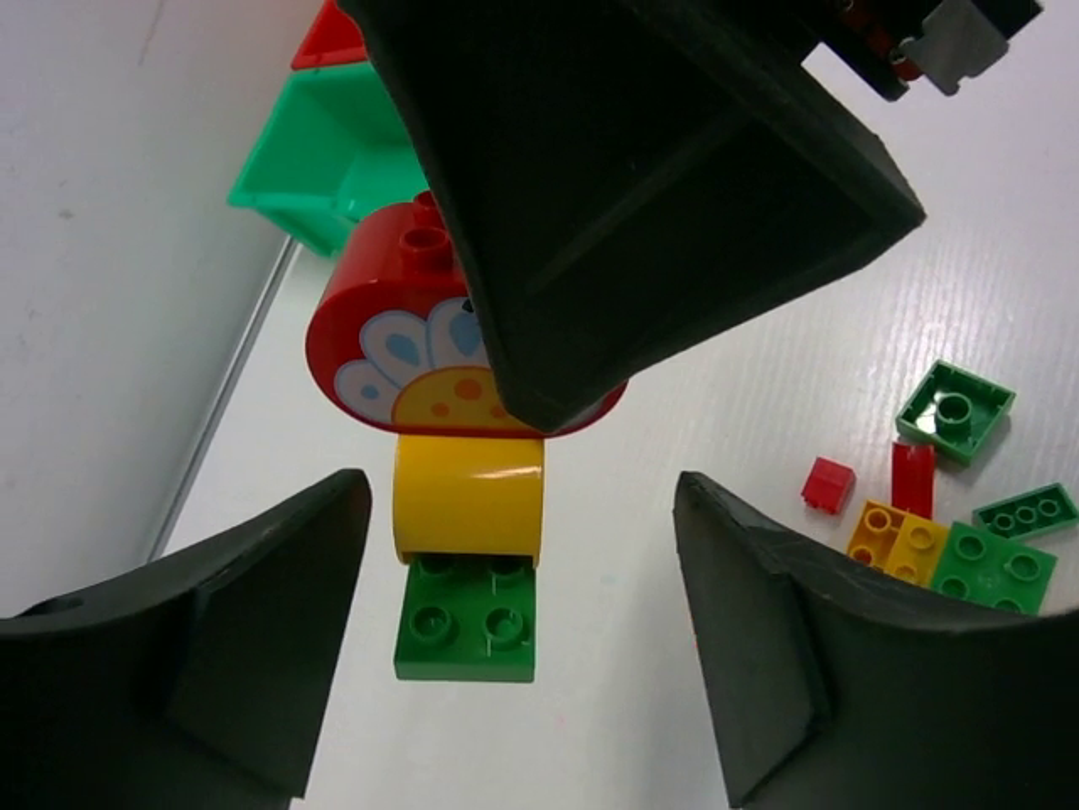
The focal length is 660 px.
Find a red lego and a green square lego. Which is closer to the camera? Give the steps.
Red lego: pixel (830, 485), depth: about 28.6 cm
Green square lego: pixel (466, 628), depth: about 14.6 cm
Depths: 14.6 < 28.6
Answer: green square lego
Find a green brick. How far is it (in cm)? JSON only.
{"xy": [953, 412], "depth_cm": 27.7}
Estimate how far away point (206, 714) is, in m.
0.080
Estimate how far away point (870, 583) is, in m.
0.083
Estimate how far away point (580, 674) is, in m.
0.325
